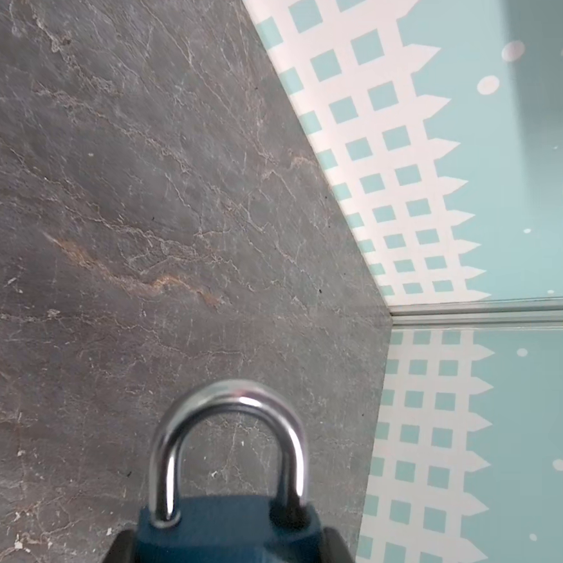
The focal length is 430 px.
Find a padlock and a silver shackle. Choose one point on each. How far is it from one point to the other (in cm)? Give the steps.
Padlock: pixel (227, 556), depth ≈ 8.1 cm
Silver shackle: pixel (235, 396), depth ≈ 8.9 cm
Gap across the image ≈ 2.7 cm
Depth gap = 8.9 − 8.1 = 0.8 cm
Distance = √(gap across the image² + depth gap²) = √(2.7² + 0.8²) = 2.8 cm
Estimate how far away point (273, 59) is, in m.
0.532
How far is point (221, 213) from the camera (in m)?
0.407
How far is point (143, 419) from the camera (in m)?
0.324
